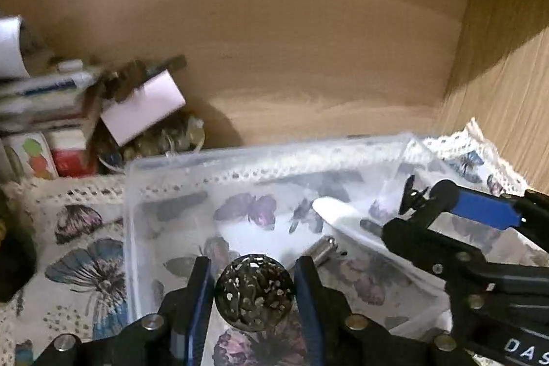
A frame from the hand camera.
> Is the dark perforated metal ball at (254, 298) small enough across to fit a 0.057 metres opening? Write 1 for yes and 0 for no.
1
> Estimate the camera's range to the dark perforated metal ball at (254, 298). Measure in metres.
around 0.109 metres
